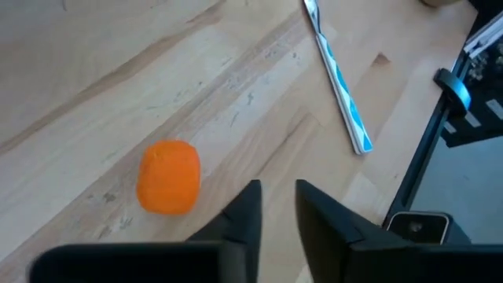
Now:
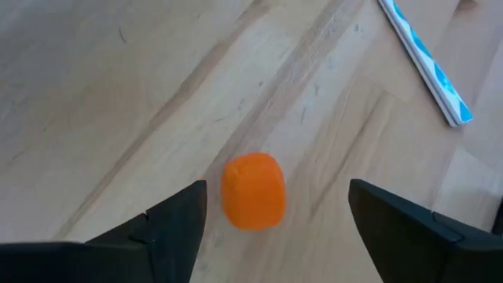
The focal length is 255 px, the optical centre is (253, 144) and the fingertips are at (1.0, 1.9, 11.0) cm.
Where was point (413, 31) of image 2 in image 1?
[338, 70]
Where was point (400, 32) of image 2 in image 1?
[329, 68]
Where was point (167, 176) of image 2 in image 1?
[84, 151]
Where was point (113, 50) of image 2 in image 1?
[51, 15]
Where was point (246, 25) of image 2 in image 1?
[196, 28]
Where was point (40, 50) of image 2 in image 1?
out of view
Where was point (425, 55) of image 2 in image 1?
[345, 92]
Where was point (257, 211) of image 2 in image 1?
[168, 194]
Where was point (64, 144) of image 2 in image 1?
out of view
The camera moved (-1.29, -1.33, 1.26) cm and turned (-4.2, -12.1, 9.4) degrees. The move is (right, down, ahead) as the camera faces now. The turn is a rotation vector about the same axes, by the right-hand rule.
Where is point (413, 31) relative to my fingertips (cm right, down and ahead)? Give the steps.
Match in image 1: (338, 70)
Lens distortion: small
Corrected for the turn = (338, 70) rotated by (4.2, 12.1, -9.4) degrees = (389, 21)
Disparity in x = 389 - 413 = -24 px
Pixels from centre = 389 - 253 = 136 px
Depth = (focal length * move right - pixels from centre * move ahead) / disparity = (255 * (-1.29) - 136 * 1.26) / (-24) = (-328.95 - 171.36) / (-24) = -500.31 / (-24) = 20.8 cm
Right of the camera: about 13.2 cm
Down from the camera: about -9.3 cm
Offset = (right, down, depth) - fingertips = (13.2, -9.3, 20.8) - (1.0, 1.9, 11.0) = (12.2, -11.2, 9.8) cm
Between the fingers? no
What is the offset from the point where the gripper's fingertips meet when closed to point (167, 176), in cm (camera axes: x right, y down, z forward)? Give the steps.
Match in image 1: (84, 151)
Lens distortion: small
Corrected for the turn = (84, 151) rotated by (4.2, 12.1, -9.4) degrees = (155, 153)
Disparity in y = 153 - 176 = -23 px
Pixels from centre = 153 - 144 = 9 px
Depth = (focal length * move down - pixels from centre * move ahead) / disparity = (255 * (-1.33) - 9 * 1.26) / (-23) = (-339.15 - 11.34) / (-23) = -350.49 / (-23) = 15.2 cm
Right of the camera = (x - centre x) * depth / focal length = (167 - 253) * 15.2 / 255 = -5.1 cm
Down from the camera = (y - centre y) * depth / focal length = (176 - 144) * 15.2 / 255 = 1.9 cm
Offset = (right, down, depth) - fingertips = (-5.1, 1.9, 15.2) - (1.0, 1.9, 11.0) = (-6.1, 0.0, 4.2) cm
Between the fingers? no
